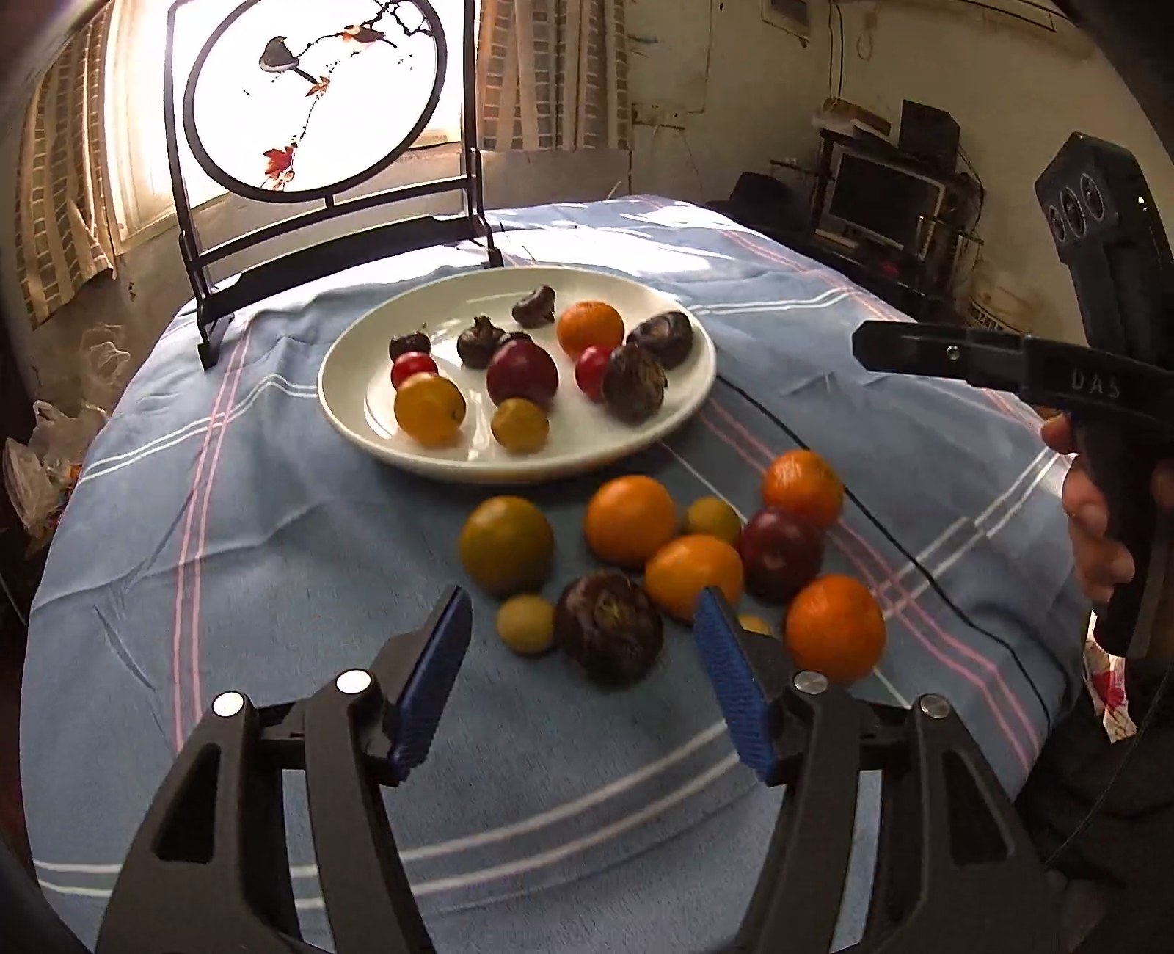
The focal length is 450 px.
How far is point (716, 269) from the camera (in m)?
0.49
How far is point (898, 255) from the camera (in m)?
0.95
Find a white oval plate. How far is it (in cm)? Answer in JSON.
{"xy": [356, 392], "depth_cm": 25.9}
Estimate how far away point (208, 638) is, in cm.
15.0
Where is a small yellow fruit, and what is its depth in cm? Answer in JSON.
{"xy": [523, 617], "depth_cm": 15.7}
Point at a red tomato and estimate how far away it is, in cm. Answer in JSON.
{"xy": [593, 362], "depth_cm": 25.3}
